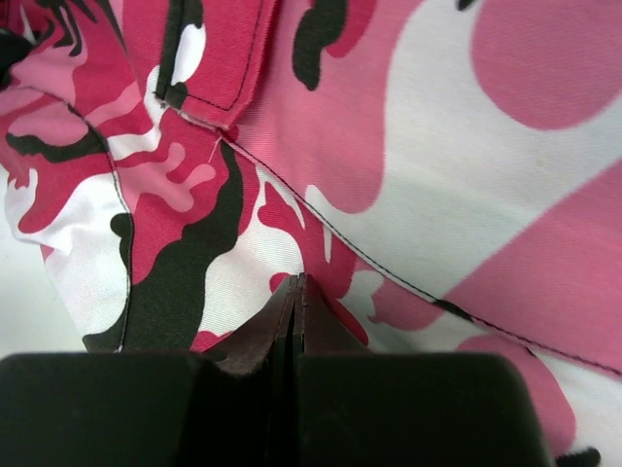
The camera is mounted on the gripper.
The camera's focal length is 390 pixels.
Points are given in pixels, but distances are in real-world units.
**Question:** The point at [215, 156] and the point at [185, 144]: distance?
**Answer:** roughly 1.9 cm

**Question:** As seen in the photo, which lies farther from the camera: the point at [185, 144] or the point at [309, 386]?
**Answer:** the point at [185, 144]

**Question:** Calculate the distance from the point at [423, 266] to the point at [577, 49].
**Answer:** roughly 6.2 cm

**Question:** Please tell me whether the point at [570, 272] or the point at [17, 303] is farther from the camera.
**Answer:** the point at [17, 303]

